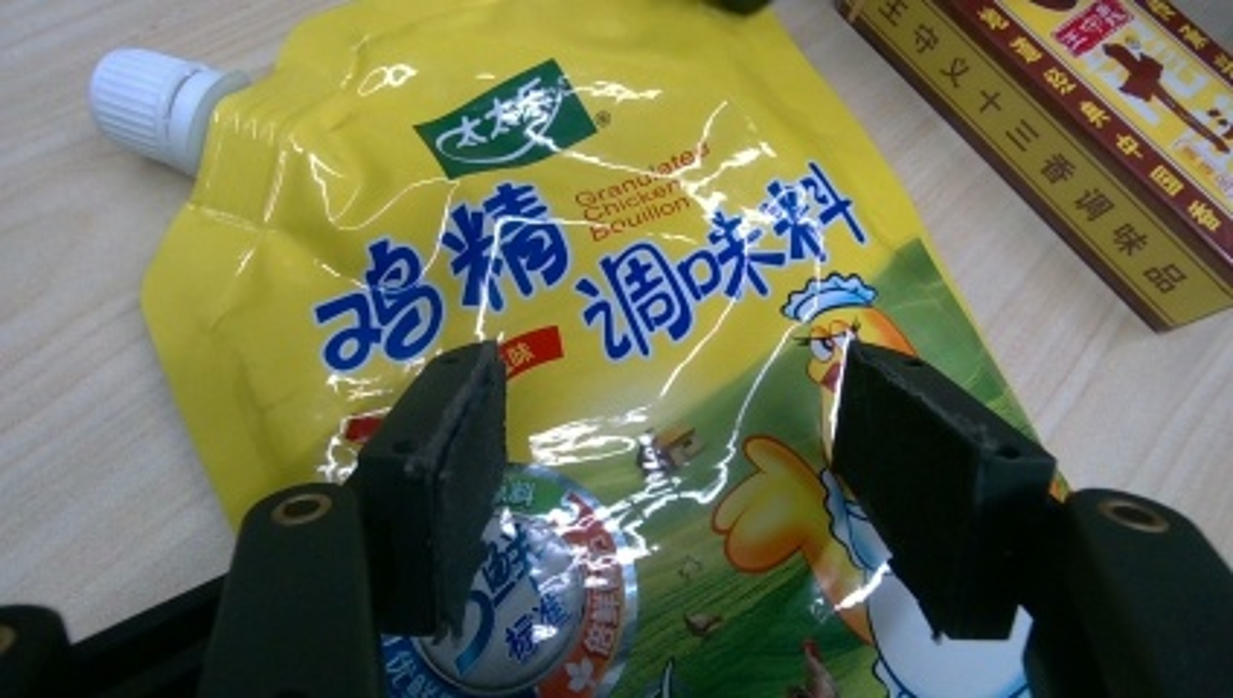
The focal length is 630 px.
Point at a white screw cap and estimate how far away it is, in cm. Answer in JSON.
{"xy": [155, 94], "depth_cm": 11.5}
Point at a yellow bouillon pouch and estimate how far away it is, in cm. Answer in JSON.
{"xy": [577, 181], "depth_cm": 12.5}
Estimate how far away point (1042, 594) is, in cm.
6.5
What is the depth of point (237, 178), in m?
0.12
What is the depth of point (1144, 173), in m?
0.14
